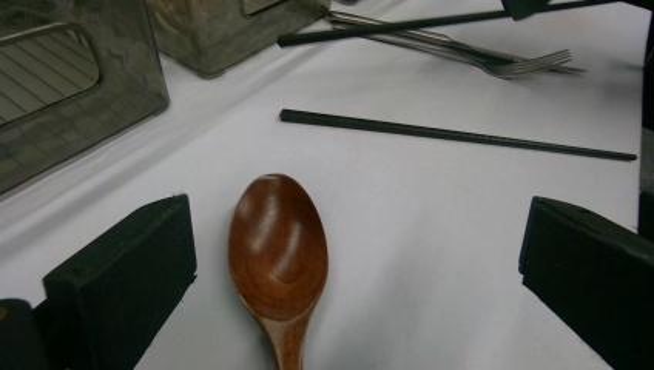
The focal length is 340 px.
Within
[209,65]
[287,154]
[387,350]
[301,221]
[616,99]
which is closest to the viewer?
[387,350]

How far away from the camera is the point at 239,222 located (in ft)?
0.480

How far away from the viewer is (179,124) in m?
0.199

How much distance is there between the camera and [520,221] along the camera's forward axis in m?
0.182

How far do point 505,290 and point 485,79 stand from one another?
186 millimetres

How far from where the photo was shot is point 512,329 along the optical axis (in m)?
0.143

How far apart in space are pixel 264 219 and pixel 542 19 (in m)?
0.403

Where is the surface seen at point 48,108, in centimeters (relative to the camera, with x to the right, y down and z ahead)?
(-12.5, -3.4, 15.0)

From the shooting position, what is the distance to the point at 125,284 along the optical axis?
0.062 meters

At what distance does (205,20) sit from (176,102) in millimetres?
53

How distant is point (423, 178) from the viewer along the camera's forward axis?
7.66 inches

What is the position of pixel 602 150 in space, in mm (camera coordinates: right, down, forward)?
(195, -24, 232)

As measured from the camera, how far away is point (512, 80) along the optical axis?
0.908 feet

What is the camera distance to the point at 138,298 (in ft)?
0.214

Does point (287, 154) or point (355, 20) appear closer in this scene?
point (287, 154)

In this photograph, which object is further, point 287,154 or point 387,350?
point 287,154

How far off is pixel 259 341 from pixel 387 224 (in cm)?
8.2
